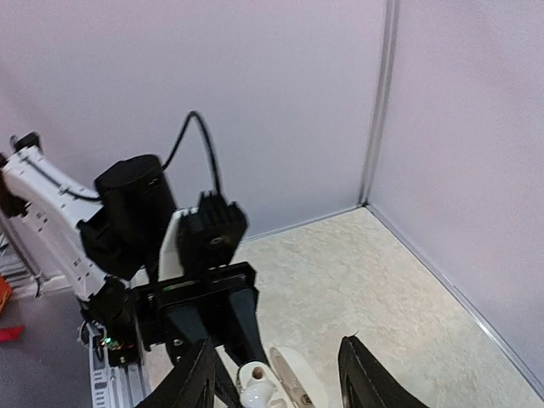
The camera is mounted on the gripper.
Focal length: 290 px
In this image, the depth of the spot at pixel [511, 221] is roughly 0.458m.
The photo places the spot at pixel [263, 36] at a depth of 0.542m.
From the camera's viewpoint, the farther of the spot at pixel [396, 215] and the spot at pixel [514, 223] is the spot at pixel [396, 215].
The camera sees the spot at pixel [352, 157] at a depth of 0.835m.
